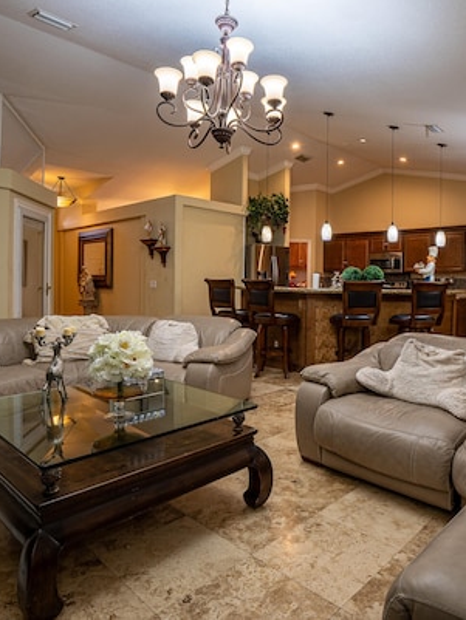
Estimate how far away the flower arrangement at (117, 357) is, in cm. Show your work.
Edge pixels: (89, 356), (152, 356)
Actual size ≈ 33.9 cm
Size in the image = 152 − 89 = 63 px
Focal length ≈ 440 px
Depth = focal length × actual size ÷ size in the image = 440 × 33.9 ÷ 63 = 236.8 cm
